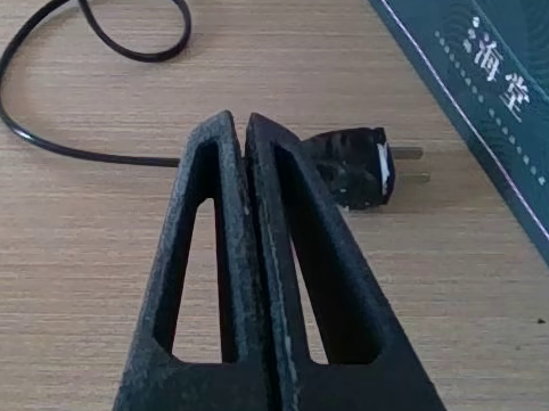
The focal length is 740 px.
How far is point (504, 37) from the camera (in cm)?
27.1
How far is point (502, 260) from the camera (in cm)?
27.7
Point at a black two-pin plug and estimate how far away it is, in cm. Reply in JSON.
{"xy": [359, 167], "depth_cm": 28.3}
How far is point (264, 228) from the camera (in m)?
0.10
